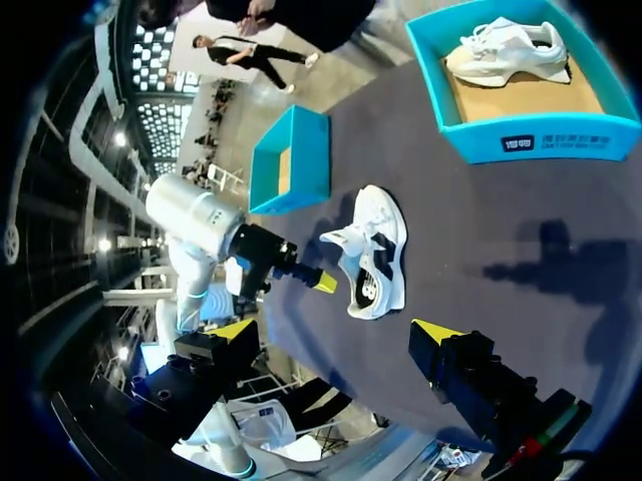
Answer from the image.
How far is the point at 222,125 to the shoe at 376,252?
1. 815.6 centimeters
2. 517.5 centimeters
1. 815.6 centimeters
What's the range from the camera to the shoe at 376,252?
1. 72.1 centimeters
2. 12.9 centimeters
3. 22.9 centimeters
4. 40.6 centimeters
4. 40.6 centimeters
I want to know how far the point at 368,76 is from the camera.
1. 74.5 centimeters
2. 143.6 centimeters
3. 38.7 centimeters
2. 143.6 centimeters
